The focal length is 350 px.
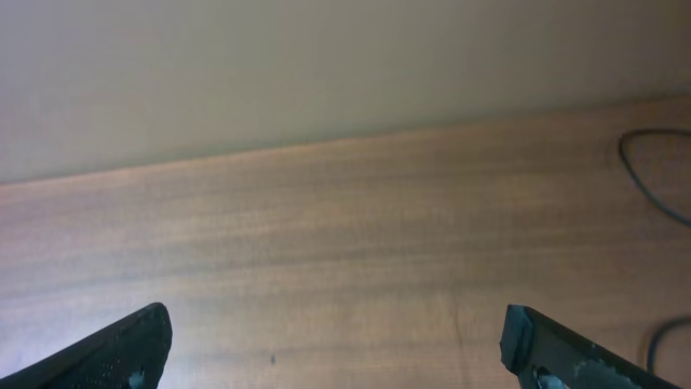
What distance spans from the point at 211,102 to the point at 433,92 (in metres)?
0.336

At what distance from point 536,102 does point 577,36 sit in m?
0.103

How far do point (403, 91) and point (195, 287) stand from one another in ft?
1.281

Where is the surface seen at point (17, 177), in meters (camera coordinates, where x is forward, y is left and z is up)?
(0.597, 0.559, 0.027)

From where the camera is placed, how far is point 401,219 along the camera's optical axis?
0.426m

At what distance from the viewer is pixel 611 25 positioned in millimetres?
476

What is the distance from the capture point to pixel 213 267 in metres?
0.409

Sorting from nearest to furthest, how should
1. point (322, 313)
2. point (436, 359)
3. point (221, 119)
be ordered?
point (436, 359)
point (322, 313)
point (221, 119)

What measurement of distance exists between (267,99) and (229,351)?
0.351 m

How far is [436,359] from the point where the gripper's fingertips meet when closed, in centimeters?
25.2

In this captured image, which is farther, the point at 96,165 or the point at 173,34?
the point at 96,165

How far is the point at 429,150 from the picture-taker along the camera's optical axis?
0.514m

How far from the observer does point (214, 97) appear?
0.520 m

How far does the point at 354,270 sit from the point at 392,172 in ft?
0.544

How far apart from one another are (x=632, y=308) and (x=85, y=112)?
2.361 feet

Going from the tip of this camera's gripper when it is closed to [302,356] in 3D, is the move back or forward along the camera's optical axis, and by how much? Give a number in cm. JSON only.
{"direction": "forward", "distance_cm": 22.7}

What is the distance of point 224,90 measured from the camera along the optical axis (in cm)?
51.3

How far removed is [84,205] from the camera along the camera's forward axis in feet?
1.723

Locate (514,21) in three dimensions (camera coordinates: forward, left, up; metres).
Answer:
(0.467, -0.232, 0.232)

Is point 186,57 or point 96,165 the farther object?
point 96,165

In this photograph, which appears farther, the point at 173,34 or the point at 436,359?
the point at 173,34

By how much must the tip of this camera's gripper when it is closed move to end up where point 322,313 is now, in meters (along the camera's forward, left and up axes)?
(0.255, 0.019, -0.085)

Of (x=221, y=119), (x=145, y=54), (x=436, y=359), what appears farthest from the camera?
(x=221, y=119)

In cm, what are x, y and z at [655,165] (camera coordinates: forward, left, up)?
(43.6, -39.4, 3.5)

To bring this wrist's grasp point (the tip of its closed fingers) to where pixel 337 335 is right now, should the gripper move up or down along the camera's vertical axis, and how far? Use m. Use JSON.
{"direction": "down", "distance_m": 0.100}

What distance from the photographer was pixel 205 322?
0.359m

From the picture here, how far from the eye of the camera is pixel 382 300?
352 millimetres
